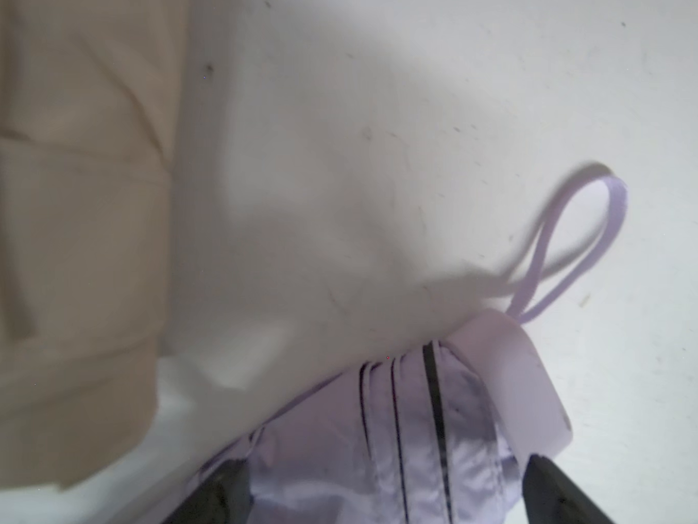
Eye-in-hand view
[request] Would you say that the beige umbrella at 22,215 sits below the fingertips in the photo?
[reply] no
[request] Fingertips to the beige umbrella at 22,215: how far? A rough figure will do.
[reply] 9cm
